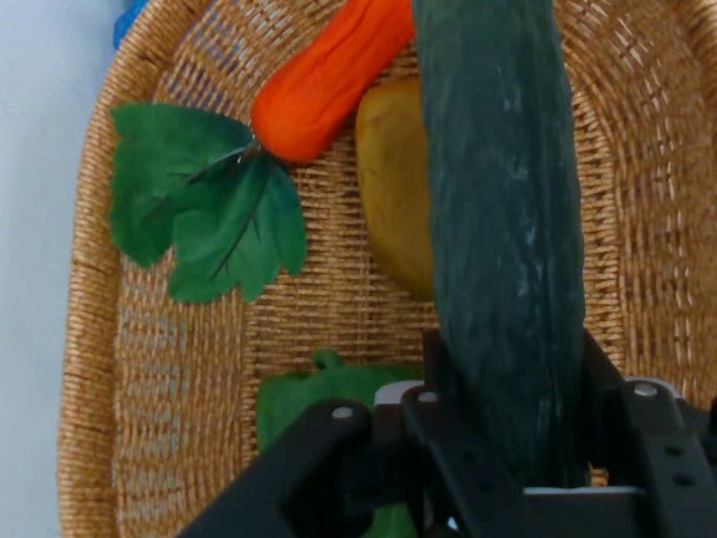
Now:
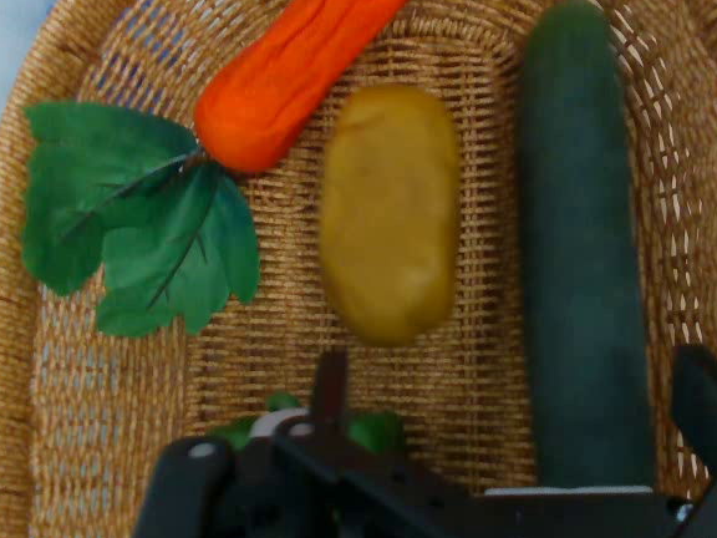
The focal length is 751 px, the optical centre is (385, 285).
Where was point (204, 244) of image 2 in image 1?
[258, 225]
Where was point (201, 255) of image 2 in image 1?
[255, 234]
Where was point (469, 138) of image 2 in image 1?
hidden
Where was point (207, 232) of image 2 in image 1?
[260, 214]
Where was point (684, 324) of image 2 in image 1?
[676, 291]
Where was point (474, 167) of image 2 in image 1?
hidden
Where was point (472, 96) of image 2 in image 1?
hidden
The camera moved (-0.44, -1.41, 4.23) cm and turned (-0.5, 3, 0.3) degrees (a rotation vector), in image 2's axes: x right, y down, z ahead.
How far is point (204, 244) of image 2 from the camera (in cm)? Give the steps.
In image 1: (258, 225)
Lens distortion: small
Without the rotation = (258, 225) rotated by (0.5, -3, -0.3) degrees = (217, 219)
Parallax in y = 219 - 244 = -25 px
Pixels from centre = 219 - 285 = -66 px
Depth = (focal length * move down - pixels from centre * move ahead) / parallax = (751 * (-1.41) - (-66) * 4.23) / (-25) = (-1058.91 - (-279.18)) / (-25) = -779.73 / (-25) = 31.2 cm
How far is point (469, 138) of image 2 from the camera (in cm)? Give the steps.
In image 1: hidden, so can't triangulate
Estimated depth ~ 29.9 cm
